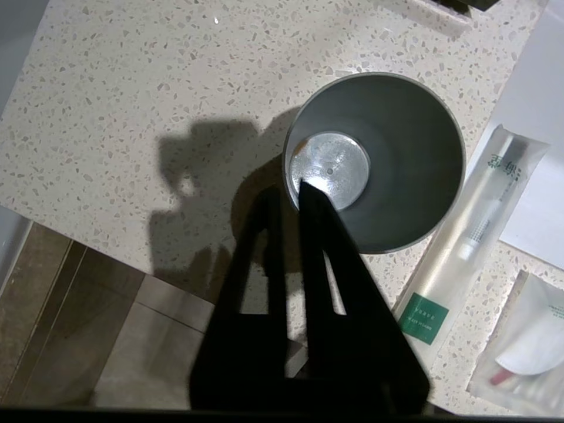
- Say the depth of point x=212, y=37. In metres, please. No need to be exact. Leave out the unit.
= 0.26
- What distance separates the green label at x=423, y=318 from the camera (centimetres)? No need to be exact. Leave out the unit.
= 27
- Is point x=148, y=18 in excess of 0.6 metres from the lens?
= nope
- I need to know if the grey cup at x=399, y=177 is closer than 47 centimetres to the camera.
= yep
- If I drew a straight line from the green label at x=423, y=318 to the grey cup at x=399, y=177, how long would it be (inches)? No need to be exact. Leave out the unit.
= 4
